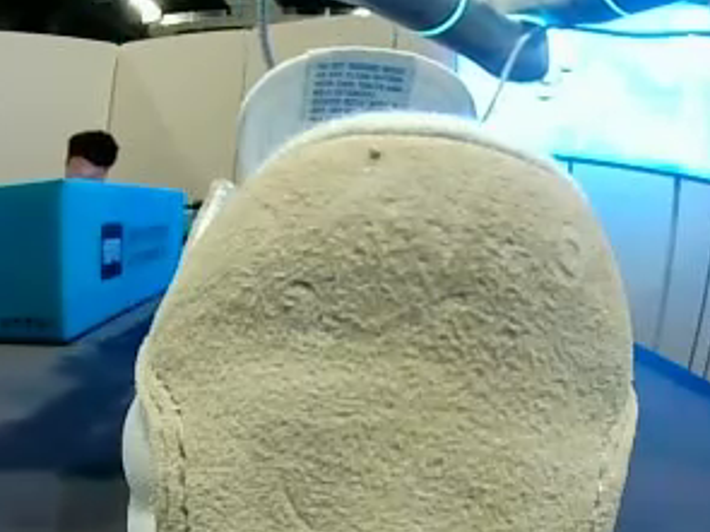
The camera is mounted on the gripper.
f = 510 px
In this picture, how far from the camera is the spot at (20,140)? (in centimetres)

212.6 centimeters

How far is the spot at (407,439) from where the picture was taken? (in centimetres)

6.1 centimeters

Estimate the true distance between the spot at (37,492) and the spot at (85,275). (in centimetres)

28.9 centimeters

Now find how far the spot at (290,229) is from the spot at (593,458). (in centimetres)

5.4 centimeters

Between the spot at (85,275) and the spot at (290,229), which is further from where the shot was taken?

the spot at (85,275)

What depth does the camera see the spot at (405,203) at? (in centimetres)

6.6 centimeters

